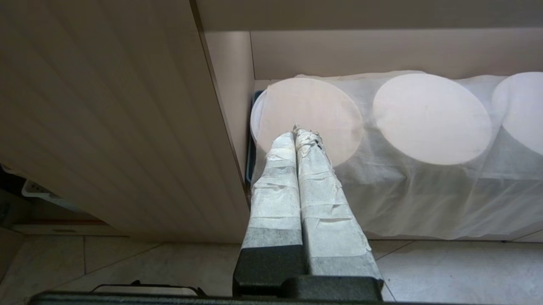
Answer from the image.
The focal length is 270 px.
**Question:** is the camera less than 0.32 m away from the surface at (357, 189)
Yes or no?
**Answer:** No

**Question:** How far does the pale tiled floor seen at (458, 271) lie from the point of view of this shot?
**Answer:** Roughly 0.850 m.

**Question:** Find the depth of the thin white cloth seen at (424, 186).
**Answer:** Looks like 0.550 m.

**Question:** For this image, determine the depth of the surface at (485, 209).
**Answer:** About 0.597 m from the camera.

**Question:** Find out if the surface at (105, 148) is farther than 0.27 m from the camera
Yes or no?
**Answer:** Yes

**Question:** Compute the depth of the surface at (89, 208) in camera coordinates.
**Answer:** Roughly 0.634 m from the viewpoint.

